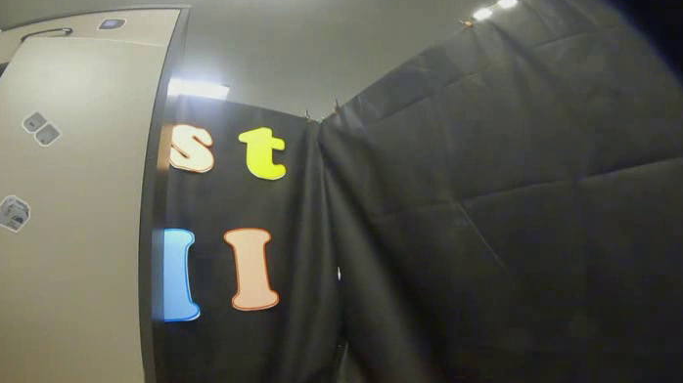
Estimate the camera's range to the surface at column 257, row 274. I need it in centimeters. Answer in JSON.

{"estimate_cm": 95.1}

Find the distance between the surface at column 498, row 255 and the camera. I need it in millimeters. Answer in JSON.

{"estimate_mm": 652}

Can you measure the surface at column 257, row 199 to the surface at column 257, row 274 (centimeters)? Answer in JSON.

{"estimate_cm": 30.2}

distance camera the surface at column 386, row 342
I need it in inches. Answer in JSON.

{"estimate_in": 33.6}

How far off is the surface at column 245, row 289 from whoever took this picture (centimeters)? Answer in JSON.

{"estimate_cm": 90.1}

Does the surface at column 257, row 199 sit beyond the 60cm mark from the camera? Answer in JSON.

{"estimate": true}

